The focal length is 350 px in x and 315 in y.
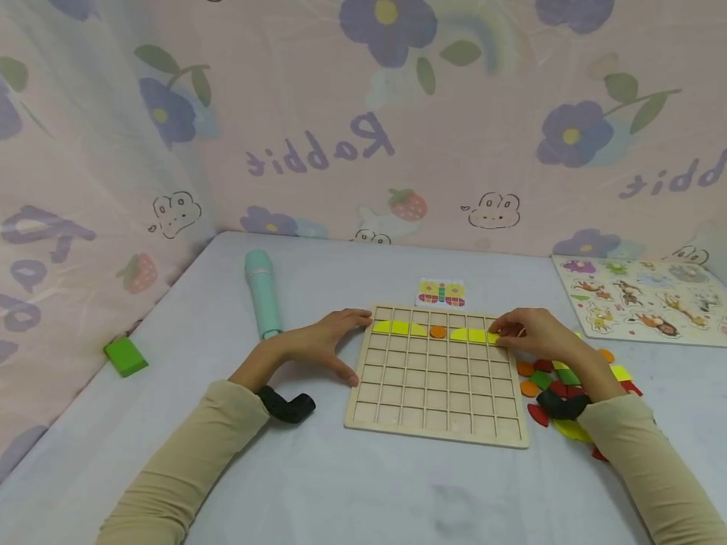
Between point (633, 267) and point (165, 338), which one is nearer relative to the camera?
point (165, 338)

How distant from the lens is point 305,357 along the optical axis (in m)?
0.439

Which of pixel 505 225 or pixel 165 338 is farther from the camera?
pixel 505 225

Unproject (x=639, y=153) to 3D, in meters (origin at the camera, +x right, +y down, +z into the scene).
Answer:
(0.412, -0.197, 0.489)

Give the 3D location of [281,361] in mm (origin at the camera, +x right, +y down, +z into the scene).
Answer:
(-95, 117, 430)

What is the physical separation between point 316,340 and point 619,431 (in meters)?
0.353

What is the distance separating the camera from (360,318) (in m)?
0.516

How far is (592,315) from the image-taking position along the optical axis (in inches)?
21.56

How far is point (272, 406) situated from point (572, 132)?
0.564m

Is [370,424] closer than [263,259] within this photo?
Yes

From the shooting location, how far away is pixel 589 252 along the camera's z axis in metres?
0.655

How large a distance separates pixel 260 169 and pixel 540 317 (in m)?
0.512

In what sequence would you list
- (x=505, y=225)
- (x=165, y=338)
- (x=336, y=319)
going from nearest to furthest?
(x=336, y=319), (x=165, y=338), (x=505, y=225)

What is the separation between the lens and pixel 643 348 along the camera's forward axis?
19.47 inches

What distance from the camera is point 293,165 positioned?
1.973 feet

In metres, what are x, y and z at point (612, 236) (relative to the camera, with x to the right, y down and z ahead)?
(0.467, -0.075, 0.622)

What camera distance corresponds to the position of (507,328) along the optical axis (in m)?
0.511

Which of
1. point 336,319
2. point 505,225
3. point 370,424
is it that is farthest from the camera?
point 505,225

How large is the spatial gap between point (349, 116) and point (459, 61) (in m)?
0.168

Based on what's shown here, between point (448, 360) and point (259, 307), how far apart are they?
299 millimetres

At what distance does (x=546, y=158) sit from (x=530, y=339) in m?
0.308

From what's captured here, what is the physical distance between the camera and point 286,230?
2.413 ft

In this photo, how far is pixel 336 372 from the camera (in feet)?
1.533
